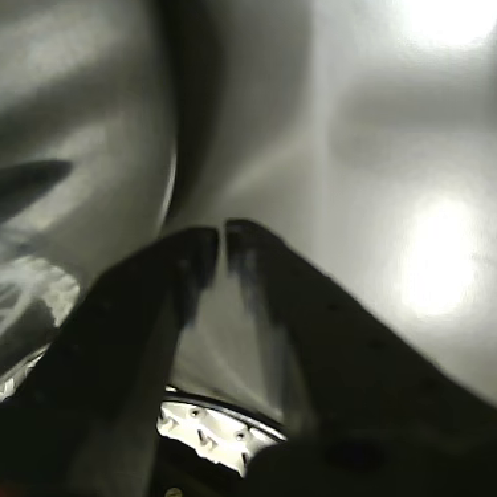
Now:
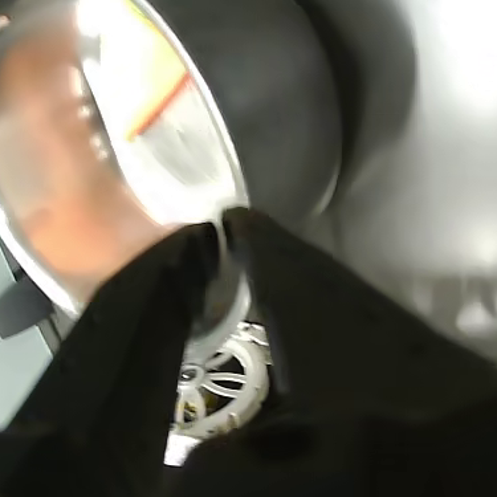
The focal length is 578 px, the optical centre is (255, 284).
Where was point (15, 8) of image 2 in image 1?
out of view
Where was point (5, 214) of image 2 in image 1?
out of view
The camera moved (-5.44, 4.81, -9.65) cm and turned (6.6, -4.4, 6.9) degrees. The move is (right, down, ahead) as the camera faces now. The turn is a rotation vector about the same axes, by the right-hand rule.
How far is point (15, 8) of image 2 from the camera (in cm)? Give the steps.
Same point in image 1: out of view, so can't triangulate
Depth by eye ≈ 25.8 cm
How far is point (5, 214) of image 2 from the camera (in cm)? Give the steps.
Same point in image 1: out of view, so can't triangulate
Depth by eye ≈ 33.3 cm
